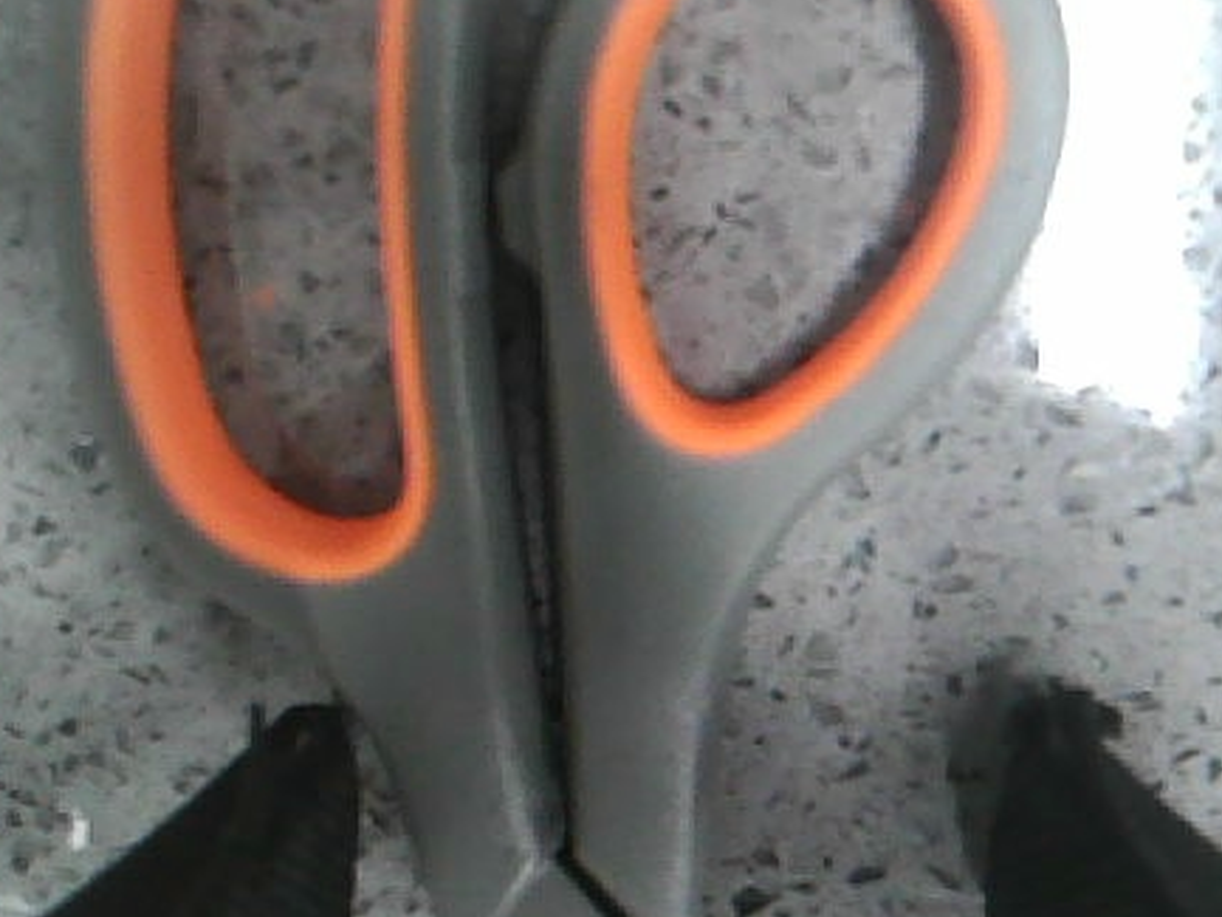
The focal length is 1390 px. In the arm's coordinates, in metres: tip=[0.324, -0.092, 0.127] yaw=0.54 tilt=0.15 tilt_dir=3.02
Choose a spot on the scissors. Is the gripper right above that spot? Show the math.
Scissors: pixel (557, 856)
Spot straight below the gripper: (682, 790)
Offset right in the image ≈ -0.010 m
Offset up in the image ≈ -0.008 m
Image right, in the arm's axes = (cos(yaw), sin(yaw)) = (cos(0.54), sin(0.54)) = (0.858, 0.514)
Image up, in the arm's axes = (-sin(yaw), cos(yaw)) = (-0.514, 0.858)
Move = offset right × image right + offset up × image up = -0.010 × (0.858, 0.514) + (-0.008) × (-0.514, 0.858) = (-0.004, -0.012) m
New position = tip + move = (0.324, -0.092) + (-0.004, -0.012) = (0.320, -0.104) m
Length of the move = √((-0.004)² + (-0.012)²) = 0.013 m
Lined up (within 0.02 m)? 0.013 < 0.02, so yes
